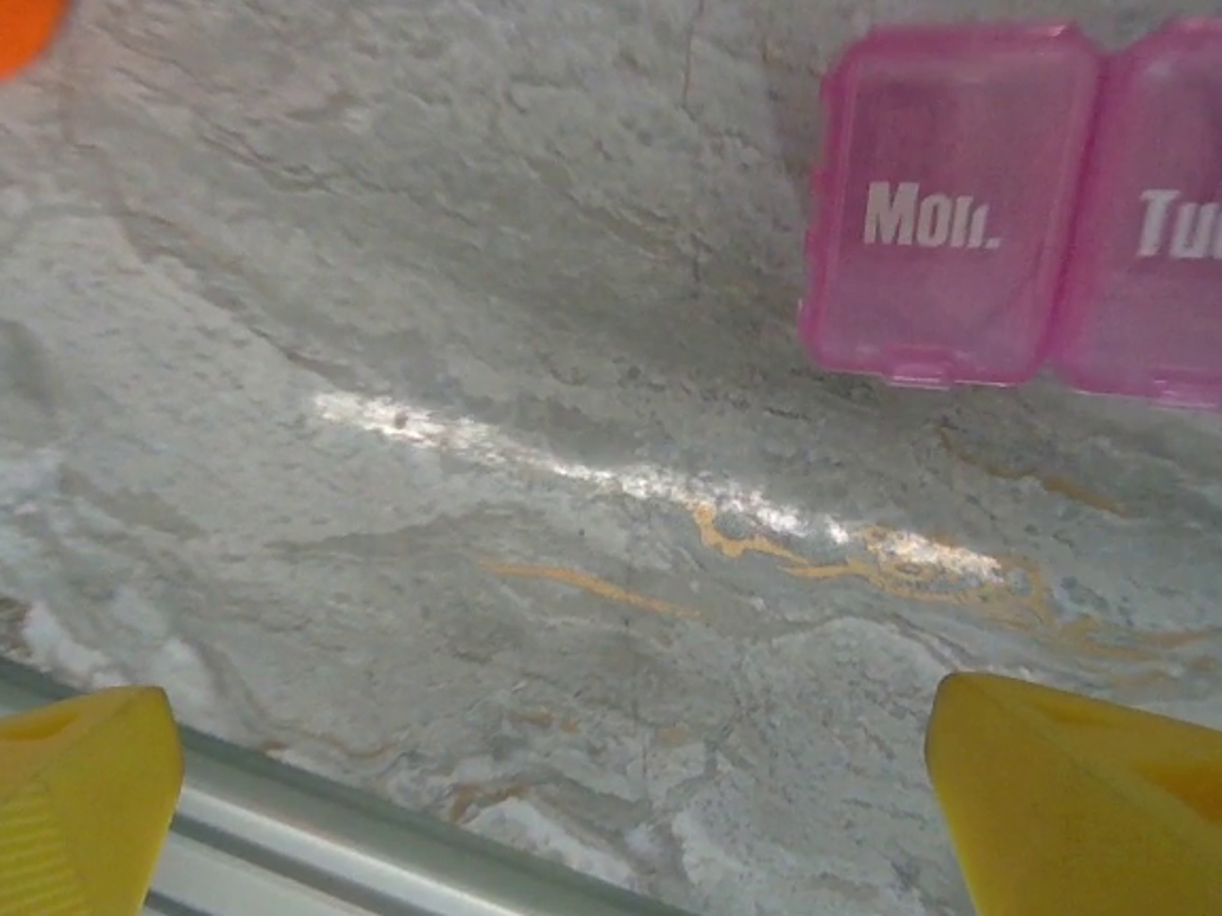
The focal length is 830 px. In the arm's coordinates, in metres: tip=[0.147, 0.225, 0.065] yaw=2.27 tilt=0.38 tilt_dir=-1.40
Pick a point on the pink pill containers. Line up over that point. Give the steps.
Pink pill containers: at (951, 205)
Going straight down, the gripper lands at: (649, 542)
Error right in the picture ≈ 0.039 m
Error up in the picture ≈ 0.055 m
Picture right, in the arm's axes = (cos(yaw), sin(yaw)) = (cos(2.27), sin(2.27)) = (-0.644, 0.765)
Picture up, in the arm's axes = (-sin(yaw), cos(yaw)) = (-0.765, -0.644)
Move = error right × picture right + error up × picture up = 0.039 × (-0.644, 0.765) + 0.055 × (-0.765, -0.644) = (-0.067, -0.006) m
Target = tip + move = (0.147, 0.225) + (-0.067, -0.006) = (0.080, 0.219) m
Distance to move = √((-0.067)² + (-0.006)²) = 0.067 m
Lined up to begin with (within 0.02 m)? 0.067 ≥ 0.02, so no
